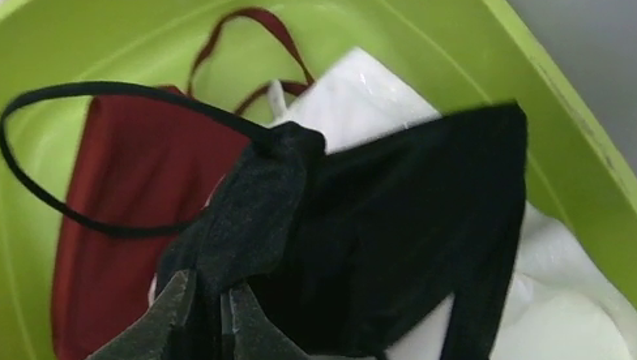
what depth is the black garment located at 409,223 at
Options: 20.8 centimeters | 33.4 centimeters
20.8 centimeters
Find the depth of the dark red cloth located at 115,198.
Options: 25.0 centimeters | 49.1 centimeters
25.0 centimeters
Please report the distance between the lens and the spot at 606,50.
Options: 29.1 centimeters | 61.4 centimeters | 272.5 centimeters | 129.3 centimeters
29.1 centimeters
Tell me how far it is between the spot at 606,50 and the black garment located at 409,223.
Options: 10.1 centimeters | 15.2 centimeters
15.2 centimeters
camera to the spot at 340,106 distance pls
Options: 17.2 centimeters | 27.7 centimeters
27.7 centimeters
I need to know which is nearer the camera, the spot at 64,219 or the spot at 218,94.
Options: the spot at 64,219 | the spot at 218,94
the spot at 64,219
In this picture, how far from the camera is the spot at 403,218?
Options: 30.4 centimeters | 9.7 centimeters | 20.8 centimeters | 14.2 centimeters
20.8 centimeters
